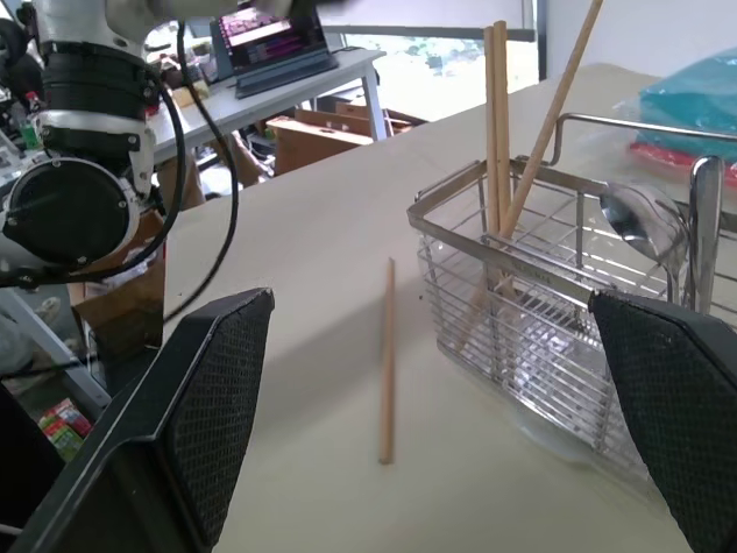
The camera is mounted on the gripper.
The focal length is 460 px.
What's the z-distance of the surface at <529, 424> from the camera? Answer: around 12.0 inches
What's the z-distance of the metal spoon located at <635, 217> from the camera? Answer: around 8.3 inches
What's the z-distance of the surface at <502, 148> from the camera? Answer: around 12.4 inches
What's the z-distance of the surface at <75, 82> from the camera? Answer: around 10.7 inches
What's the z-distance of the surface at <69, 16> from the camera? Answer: around 10.2 inches
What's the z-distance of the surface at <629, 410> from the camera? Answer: around 3.5 inches
